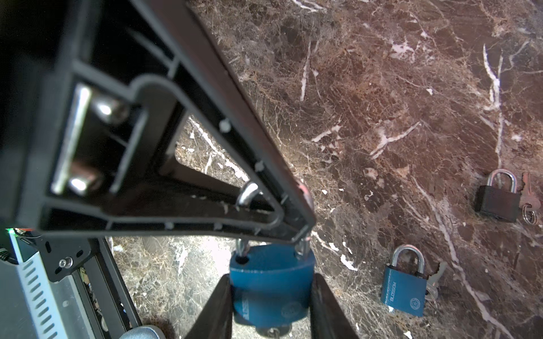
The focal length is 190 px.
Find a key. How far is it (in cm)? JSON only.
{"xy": [432, 279], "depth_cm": 20.2}
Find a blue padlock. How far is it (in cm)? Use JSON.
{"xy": [404, 287], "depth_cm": 19.4}
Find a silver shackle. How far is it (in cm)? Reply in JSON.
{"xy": [402, 247], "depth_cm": 20.4}
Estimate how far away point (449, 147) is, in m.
0.222
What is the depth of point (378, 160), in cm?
23.0
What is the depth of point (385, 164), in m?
0.228
